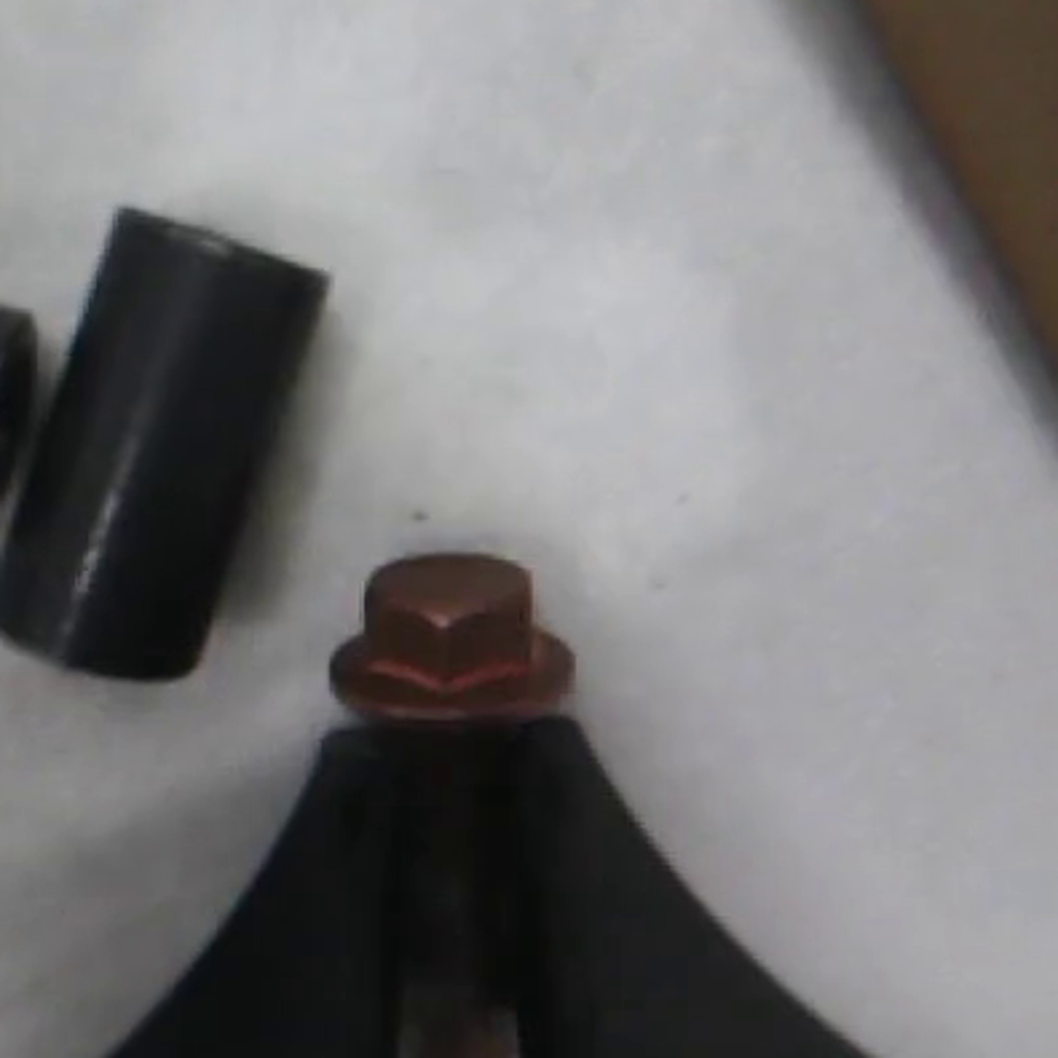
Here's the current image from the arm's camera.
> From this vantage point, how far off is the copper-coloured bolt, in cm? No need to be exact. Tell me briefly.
Roughly 10cm.
